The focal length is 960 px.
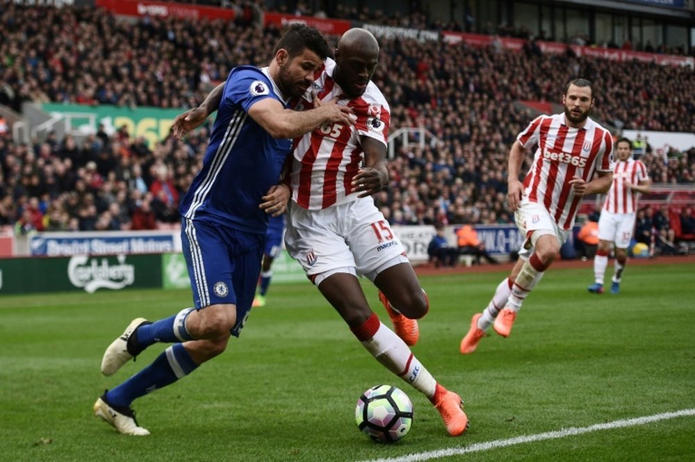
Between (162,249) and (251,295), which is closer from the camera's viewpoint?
(251,295)

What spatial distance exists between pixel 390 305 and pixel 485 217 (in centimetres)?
2465

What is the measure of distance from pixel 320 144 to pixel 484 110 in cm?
3214

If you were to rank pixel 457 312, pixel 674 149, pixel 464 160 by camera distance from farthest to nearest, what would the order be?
pixel 464 160 > pixel 674 149 > pixel 457 312

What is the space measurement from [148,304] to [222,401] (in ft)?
35.4

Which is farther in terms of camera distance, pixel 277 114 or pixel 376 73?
pixel 376 73

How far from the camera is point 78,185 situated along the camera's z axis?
77.2ft

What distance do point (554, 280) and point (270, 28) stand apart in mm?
19704

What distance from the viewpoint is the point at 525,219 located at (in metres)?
10.0

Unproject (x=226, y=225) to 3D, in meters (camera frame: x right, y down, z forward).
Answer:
(-0.79, -0.04, 6.32)

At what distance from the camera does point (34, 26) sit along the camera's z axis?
29.2 meters

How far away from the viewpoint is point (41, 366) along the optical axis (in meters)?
10.7

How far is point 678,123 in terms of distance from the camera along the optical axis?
2859cm

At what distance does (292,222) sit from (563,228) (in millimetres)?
4283

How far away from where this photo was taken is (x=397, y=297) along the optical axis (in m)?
6.55

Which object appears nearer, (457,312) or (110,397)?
(110,397)

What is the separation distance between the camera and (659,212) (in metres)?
31.9

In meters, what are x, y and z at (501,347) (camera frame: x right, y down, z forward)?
(1.66, 1.26, 10.38)

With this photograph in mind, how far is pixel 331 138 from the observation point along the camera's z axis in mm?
6648

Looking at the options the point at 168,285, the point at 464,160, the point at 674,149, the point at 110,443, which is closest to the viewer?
the point at 110,443

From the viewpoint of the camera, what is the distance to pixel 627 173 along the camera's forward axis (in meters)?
18.2

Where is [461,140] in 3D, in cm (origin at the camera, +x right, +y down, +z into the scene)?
(421, -333, 3541)

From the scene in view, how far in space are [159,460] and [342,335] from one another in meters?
6.97
